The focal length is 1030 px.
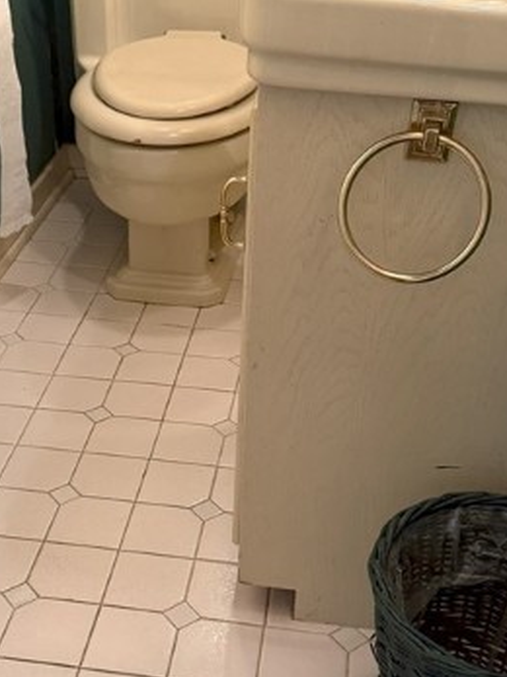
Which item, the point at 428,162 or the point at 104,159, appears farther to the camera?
the point at 104,159

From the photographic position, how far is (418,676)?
3.49ft

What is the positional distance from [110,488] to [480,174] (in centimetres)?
88

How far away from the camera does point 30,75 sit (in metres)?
2.47

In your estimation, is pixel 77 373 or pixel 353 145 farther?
pixel 77 373

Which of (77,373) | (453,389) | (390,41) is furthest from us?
(77,373)

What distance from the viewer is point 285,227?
3.82 ft

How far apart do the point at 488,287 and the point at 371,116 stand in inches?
9.3

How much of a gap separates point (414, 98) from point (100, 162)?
3.55 feet

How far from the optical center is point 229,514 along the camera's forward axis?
5.39 feet

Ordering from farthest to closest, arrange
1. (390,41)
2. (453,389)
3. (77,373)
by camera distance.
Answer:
(77,373)
(453,389)
(390,41)

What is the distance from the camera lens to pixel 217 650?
139cm

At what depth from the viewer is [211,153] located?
2.00m

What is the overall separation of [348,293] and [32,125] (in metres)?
1.55

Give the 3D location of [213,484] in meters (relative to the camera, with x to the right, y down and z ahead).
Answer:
(-0.07, 0.25, 1.71)

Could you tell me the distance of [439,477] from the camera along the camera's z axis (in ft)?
4.27

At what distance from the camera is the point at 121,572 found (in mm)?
1518

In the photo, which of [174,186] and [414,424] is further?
[174,186]

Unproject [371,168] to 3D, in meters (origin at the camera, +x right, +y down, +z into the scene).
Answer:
(0.13, -0.18, 1.12)

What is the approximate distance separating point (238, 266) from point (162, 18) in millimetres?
601

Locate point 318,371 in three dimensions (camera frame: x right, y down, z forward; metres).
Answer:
(0.08, 0.04, 1.25)

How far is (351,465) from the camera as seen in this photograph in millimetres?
1308

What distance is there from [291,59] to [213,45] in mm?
1252
